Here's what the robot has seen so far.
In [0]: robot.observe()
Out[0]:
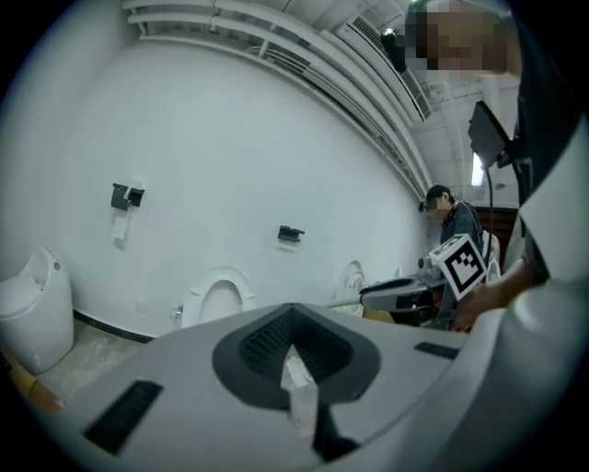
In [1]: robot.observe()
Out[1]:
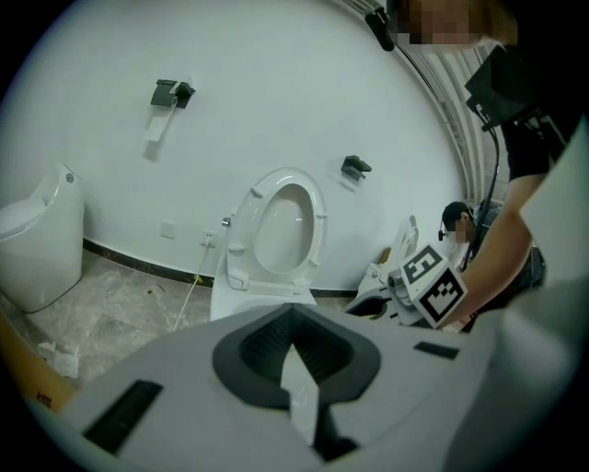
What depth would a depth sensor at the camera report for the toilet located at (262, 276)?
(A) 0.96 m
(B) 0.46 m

B

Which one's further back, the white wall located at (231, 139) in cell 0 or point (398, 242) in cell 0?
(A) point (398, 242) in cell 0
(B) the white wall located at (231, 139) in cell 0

A

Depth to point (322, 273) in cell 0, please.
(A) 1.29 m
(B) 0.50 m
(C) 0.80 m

A

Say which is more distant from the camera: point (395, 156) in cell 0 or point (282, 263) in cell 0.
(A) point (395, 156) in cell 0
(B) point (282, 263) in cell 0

A

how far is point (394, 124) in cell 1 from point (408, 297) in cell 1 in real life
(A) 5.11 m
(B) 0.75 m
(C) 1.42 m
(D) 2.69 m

C

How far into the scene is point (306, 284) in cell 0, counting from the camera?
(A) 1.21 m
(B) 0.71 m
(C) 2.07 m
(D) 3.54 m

A

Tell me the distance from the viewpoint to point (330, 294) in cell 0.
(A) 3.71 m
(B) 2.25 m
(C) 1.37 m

C

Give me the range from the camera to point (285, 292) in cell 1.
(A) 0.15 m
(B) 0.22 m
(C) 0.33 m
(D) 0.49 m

D

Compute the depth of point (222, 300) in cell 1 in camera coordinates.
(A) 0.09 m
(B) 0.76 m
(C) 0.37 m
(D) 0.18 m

C

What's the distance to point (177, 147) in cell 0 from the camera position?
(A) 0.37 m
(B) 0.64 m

B

